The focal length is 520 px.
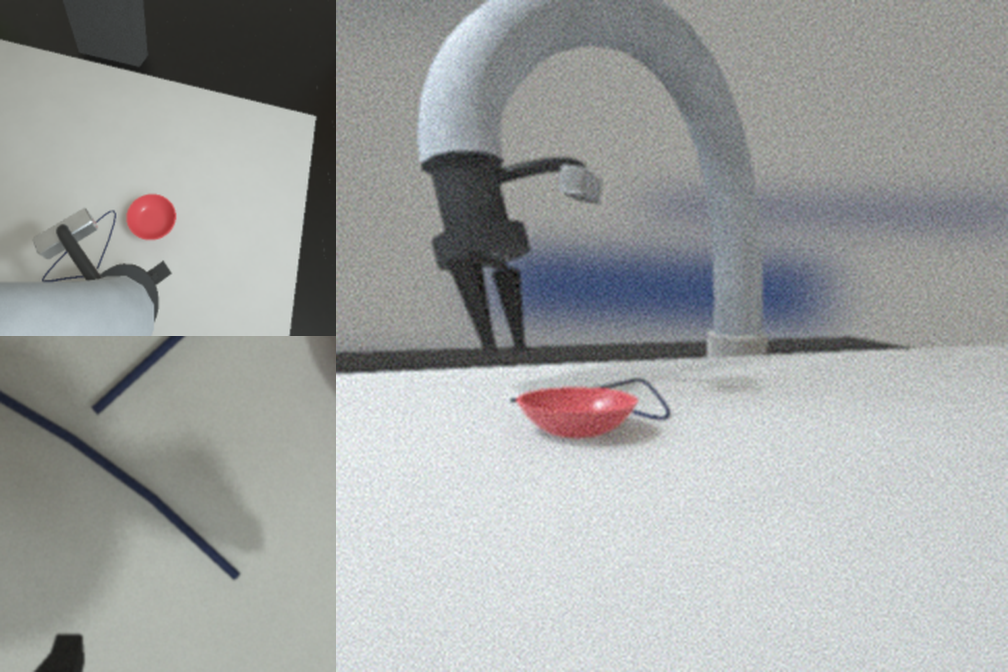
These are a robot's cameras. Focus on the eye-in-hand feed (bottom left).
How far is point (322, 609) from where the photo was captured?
0.637 feet

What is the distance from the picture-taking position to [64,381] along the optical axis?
175 millimetres

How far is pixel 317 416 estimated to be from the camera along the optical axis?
186 millimetres

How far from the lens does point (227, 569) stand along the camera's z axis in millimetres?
185

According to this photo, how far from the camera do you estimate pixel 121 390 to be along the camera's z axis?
17.4 centimetres

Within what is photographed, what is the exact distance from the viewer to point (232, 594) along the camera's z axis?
190 millimetres
